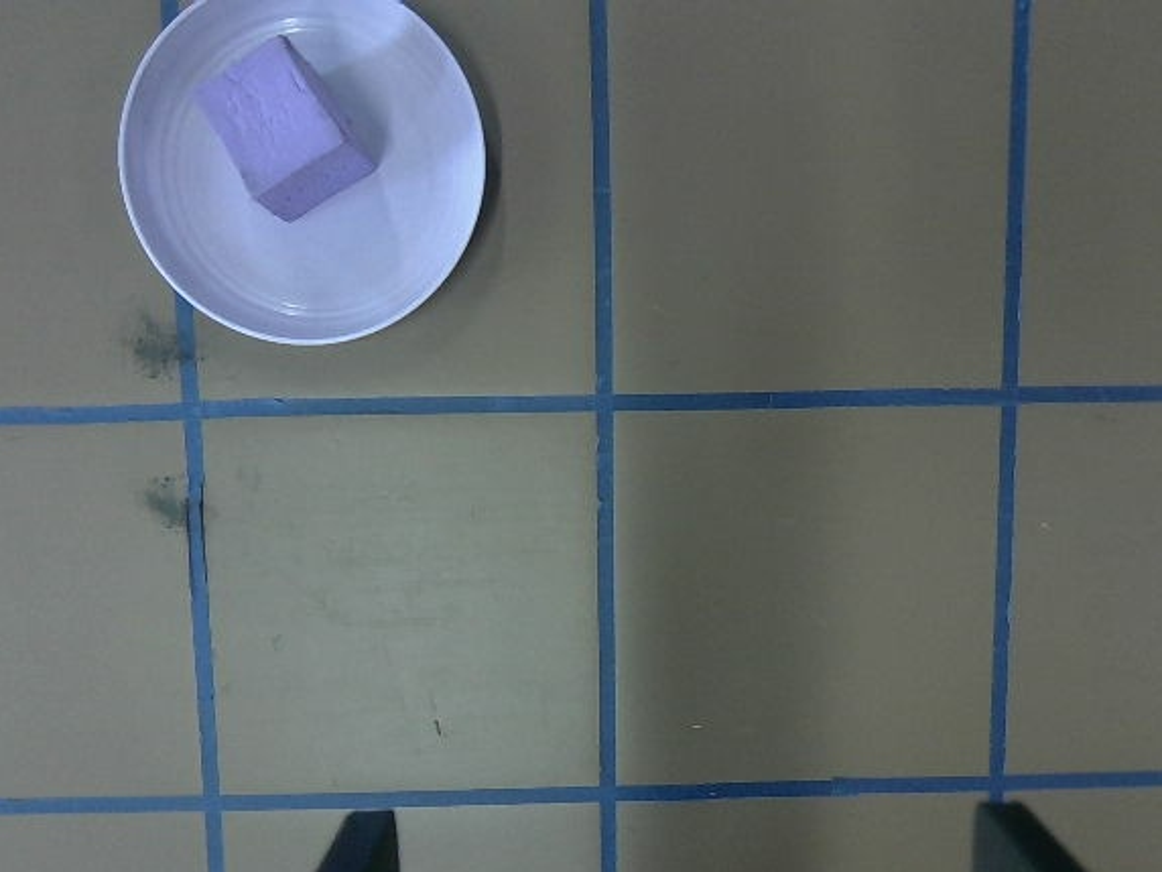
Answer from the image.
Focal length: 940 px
**Question:** Is the purple block at (281, 127) wider than what fits between fingers that open to 9 centimeters? Format: JSON
**Answer:** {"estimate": false}

**Question:** Keeping the camera still, which direction would the plate at (330, 275) have to move to be centred left-to-right in the image? Answer left or right. Format: JSON
**Answer:** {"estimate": "right"}

**Question:** With respect to the image's vertical axis, is the plate at (330, 275) displaced down or up from the purple block at (281, 127)? Format: JSON
**Answer:** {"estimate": "down"}

